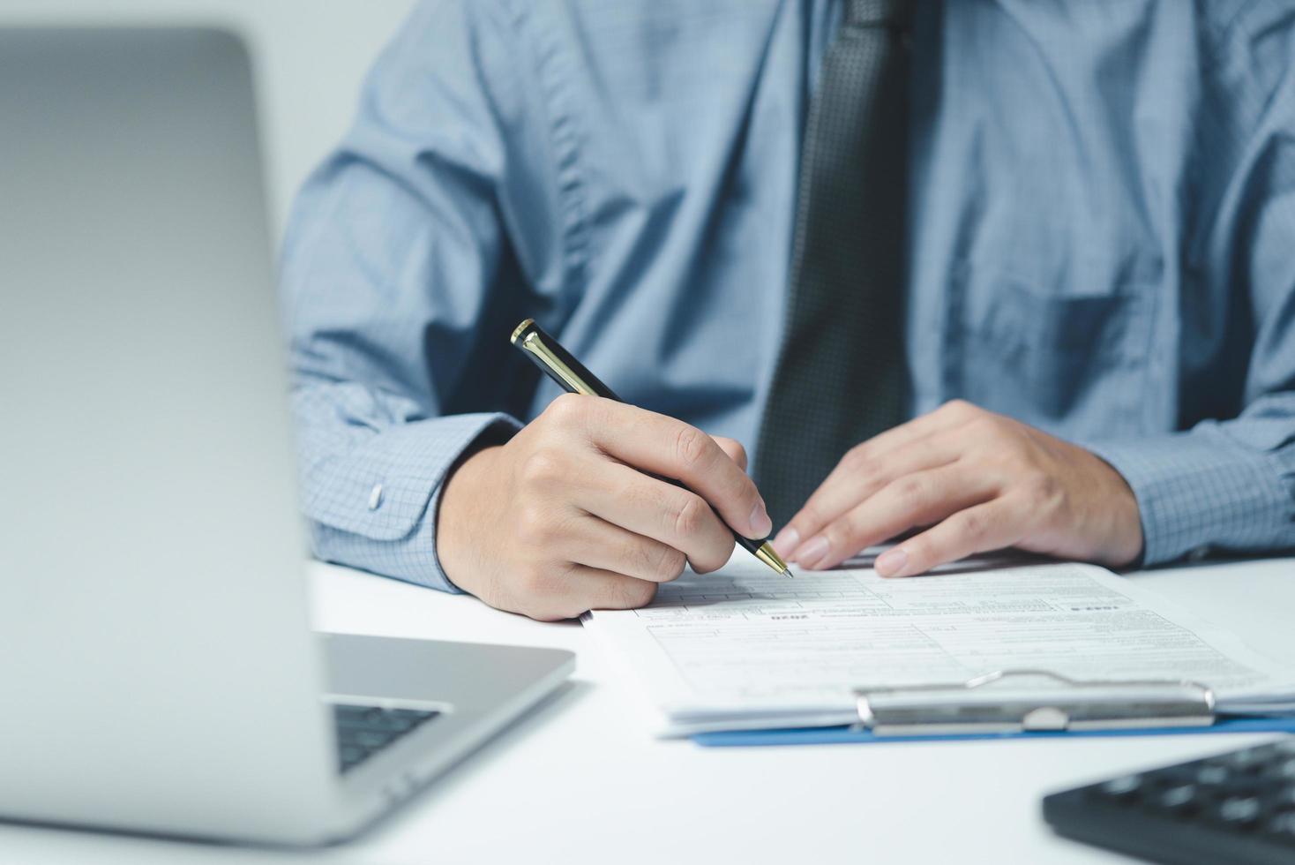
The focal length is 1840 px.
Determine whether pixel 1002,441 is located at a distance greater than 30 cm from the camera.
Yes
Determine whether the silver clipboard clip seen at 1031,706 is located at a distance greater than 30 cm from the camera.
Yes
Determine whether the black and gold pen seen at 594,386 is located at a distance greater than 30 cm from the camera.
Yes
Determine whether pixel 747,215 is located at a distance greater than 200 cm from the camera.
No
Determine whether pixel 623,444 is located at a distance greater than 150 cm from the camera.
No
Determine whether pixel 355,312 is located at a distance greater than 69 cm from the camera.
Yes
